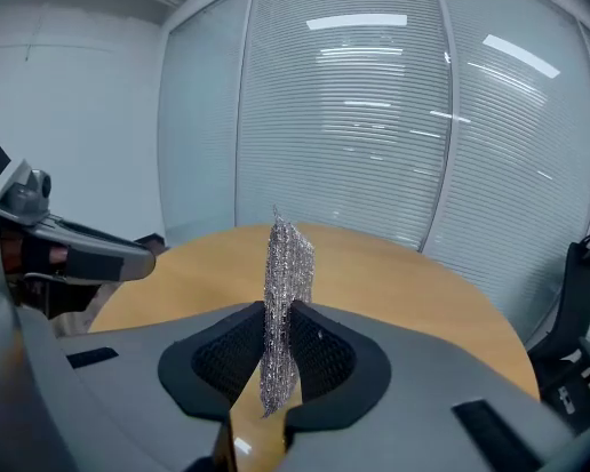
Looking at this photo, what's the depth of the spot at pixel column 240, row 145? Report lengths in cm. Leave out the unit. 85.8
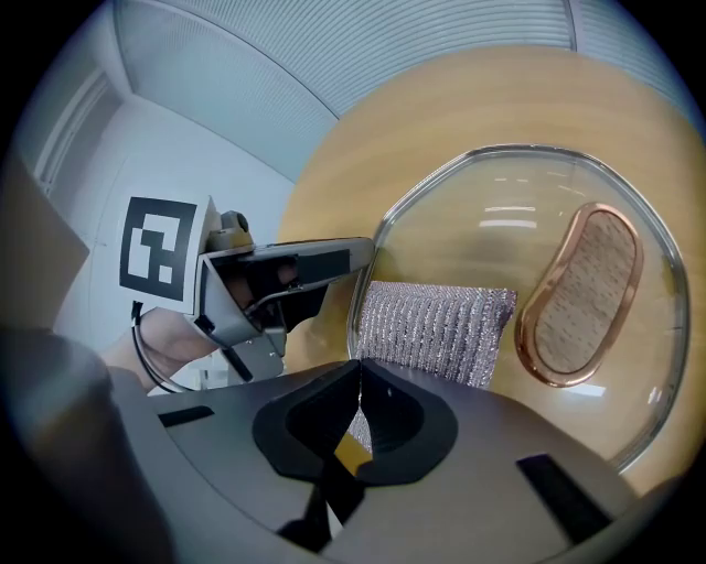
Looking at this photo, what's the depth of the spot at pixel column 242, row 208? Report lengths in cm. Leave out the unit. 133.0
